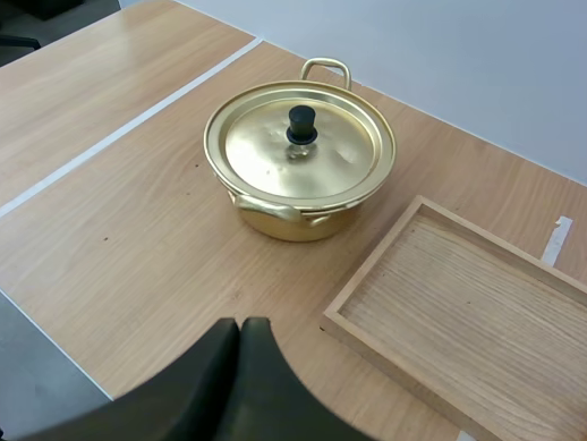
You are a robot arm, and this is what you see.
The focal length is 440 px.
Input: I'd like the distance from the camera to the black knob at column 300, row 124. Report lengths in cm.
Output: 37.0 cm
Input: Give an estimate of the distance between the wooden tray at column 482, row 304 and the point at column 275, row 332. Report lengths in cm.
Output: 17.5 cm
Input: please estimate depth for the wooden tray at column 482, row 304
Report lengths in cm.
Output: 37.0 cm
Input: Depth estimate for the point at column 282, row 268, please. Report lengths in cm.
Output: 39.6 cm
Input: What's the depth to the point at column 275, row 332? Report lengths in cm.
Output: 35.8 cm
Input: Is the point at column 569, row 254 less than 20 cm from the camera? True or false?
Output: False
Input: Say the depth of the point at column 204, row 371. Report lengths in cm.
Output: 8.2 cm
